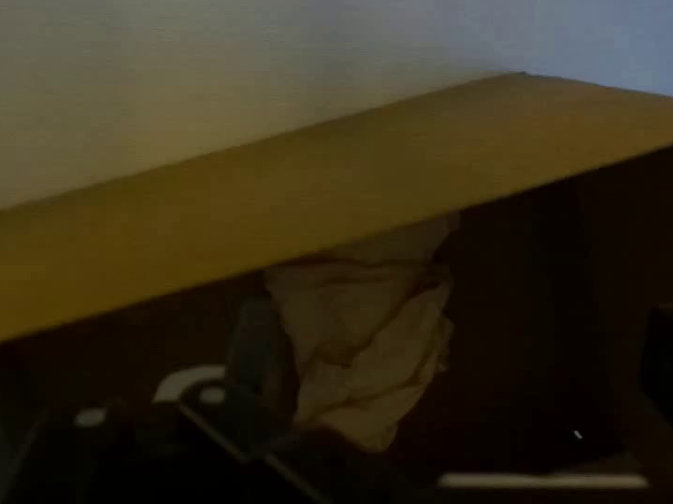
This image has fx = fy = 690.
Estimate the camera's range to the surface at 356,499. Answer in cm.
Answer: 8.5 cm
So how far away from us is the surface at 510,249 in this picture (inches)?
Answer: 23.0 in
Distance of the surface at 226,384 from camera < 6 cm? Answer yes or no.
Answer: no
